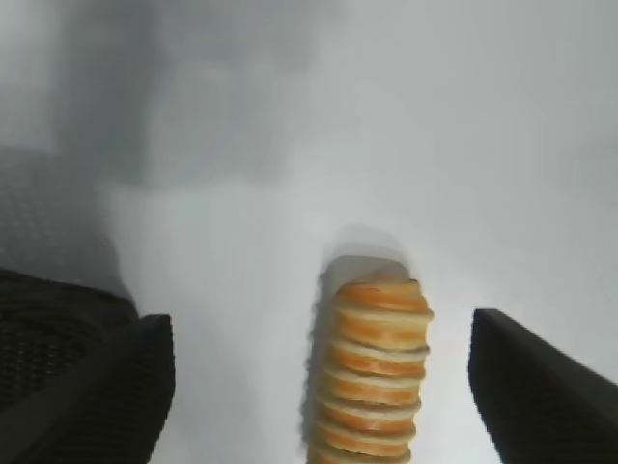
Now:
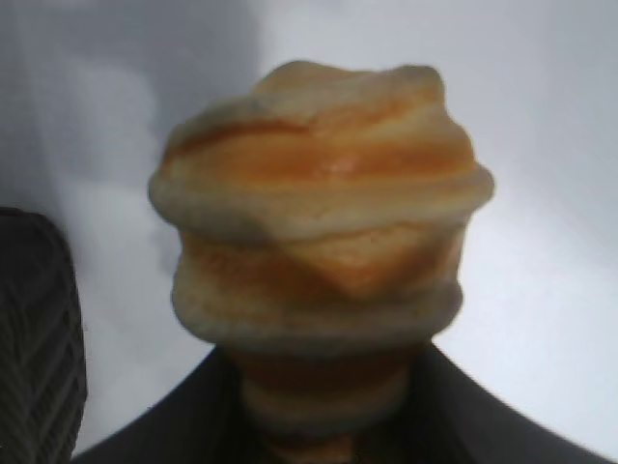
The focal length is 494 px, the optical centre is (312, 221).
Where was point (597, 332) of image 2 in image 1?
out of view
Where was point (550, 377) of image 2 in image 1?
out of view
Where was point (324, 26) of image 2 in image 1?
[340, 168]
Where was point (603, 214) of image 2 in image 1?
[574, 348]
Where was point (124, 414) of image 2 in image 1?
out of view
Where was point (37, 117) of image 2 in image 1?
[84, 222]
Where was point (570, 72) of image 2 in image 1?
[546, 223]
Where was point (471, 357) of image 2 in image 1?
out of view
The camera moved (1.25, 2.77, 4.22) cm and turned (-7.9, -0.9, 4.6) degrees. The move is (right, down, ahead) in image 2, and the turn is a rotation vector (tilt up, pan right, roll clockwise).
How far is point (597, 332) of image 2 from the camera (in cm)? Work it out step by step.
In image 1: out of view, so can't triangulate
Depth by eye ≈ 30.3 cm
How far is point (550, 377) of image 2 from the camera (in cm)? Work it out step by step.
In image 1: out of view, so can't triangulate
Depth by eye ≈ 30.7 cm
